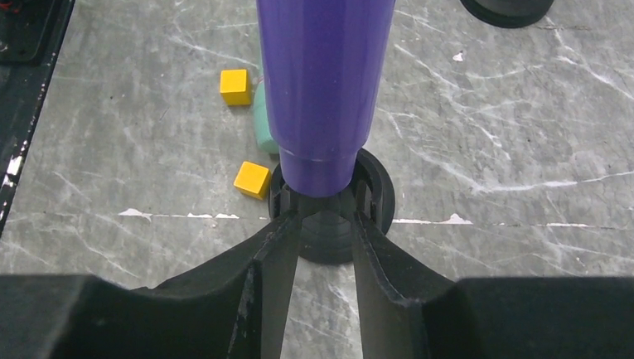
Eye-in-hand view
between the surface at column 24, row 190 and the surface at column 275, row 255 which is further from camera surface at column 24, row 190
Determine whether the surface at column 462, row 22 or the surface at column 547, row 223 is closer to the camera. surface at column 547, row 223
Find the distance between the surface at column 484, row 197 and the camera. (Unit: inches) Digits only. 13.1
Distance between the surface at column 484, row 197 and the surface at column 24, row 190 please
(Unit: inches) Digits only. 17.2
